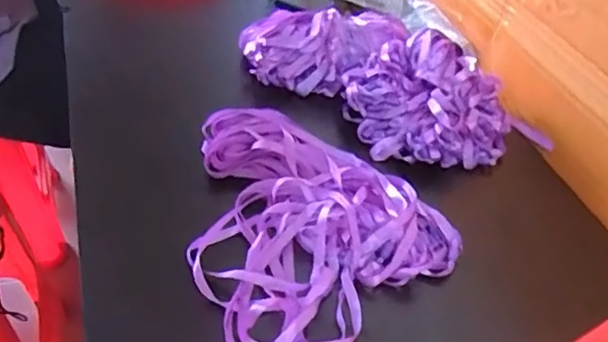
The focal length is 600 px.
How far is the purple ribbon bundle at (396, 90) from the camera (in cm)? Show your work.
Opposite edges: (240, 37), (551, 148)
Actual size ≈ 37.9 cm
Size in pixels = sqrt((551 - 240)^2 + (148 - 37)^2) = 330 px
Distance from the camera = focal length * actual size / size in pixels = 600 * 37.9 / 330 = 68.9 cm
